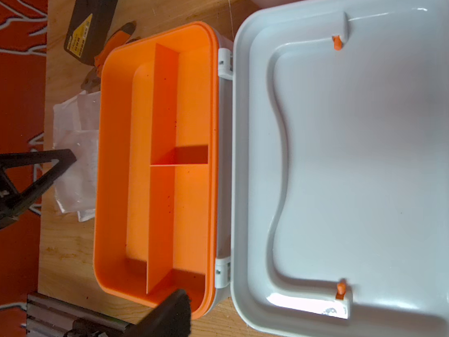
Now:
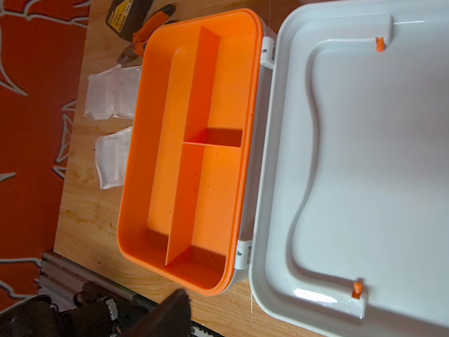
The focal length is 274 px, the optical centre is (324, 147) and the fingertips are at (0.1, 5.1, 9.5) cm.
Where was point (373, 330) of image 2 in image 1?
[360, 329]
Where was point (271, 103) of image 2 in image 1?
[235, 115]
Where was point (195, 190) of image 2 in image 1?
[169, 212]
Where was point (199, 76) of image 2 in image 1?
[160, 95]
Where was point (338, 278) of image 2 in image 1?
[322, 282]
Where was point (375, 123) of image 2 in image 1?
[341, 123]
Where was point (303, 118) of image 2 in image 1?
[269, 126]
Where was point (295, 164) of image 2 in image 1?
[267, 173]
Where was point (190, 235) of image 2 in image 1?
[171, 258]
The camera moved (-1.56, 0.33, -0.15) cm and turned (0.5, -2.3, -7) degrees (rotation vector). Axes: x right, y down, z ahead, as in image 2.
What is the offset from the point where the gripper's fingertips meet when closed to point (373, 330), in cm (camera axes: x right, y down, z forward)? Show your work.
Match in image 1: (360, 329)
Lens distortion: small
Corrected for the turn = (360, 329) rotated by (-0.5, 2.3, 7) degrees = (349, 337)
Parallax in x = 349 - 373 = -24 px
Pixels from centre = 349 - 324 = 25 px
Depth = (focal length * move right - pixels from centre * move ahead) / parallax = (274 * (-1.56) - 25 * (-0.15)) / (-24) = (-427.44 - (-3.75)) / (-24) = -423.69 / (-24) = 17.7 cm
Right of the camera: about 3.1 cm
Down from the camera: about 11.1 cm
From the fingertips = (right, down, depth) - fingertips = (3.1, 11.1, 17.7) - (0.1, 5.1, 9.5) = (3.0, 6.0, 8.2) cm
Would closing now pinch that exact spot? no
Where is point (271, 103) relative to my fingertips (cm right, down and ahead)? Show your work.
Match in image 1: (235, 115)
Lens distortion: small
Corrected for the turn = (235, 115) rotated by (-0.5, 2.3, 7) degrees = (251, 108)
Parallax in x = 251 - 271 = -20 px
Pixels from centre = 251 - 324 = -73 px
Depth = (focal length * move right - pixels from centre * move ahead) / parallax = (274 * (-1.56) - (-73) * (-0.15)) / (-20) = (-427.44 - 10.95) / (-20) = -438.39 / (-20) = 21.9 cm
Right of the camera: about -4.2 cm
Down from the camera: about -3.2 cm
From the fingertips = (right, down, depth) - fingertips = (-4.2, -3.2, 21.9) - (0.1, 5.1, 9.5) = (-4.3, -8.3, 12.4) cm
Would closing now pinch that exact spot? no
